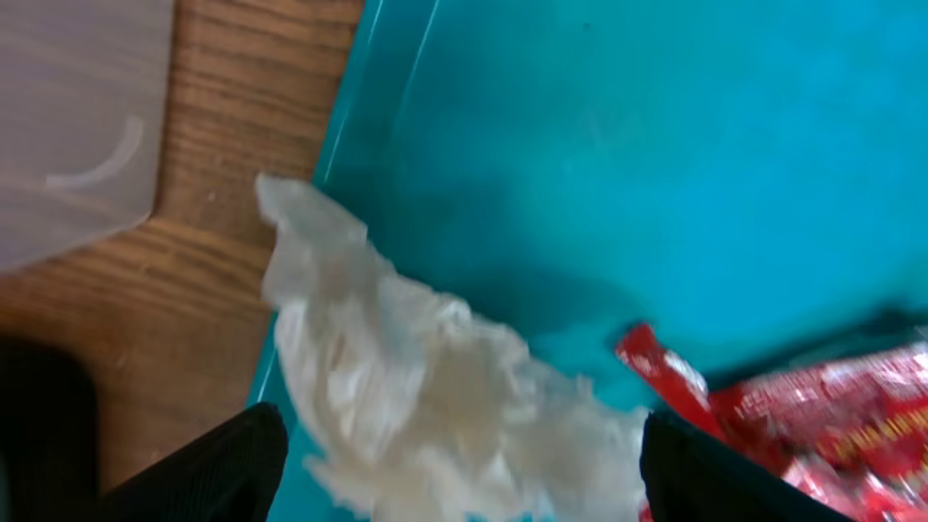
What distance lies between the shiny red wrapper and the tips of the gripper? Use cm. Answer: Estimated at 14.6 centimetres.
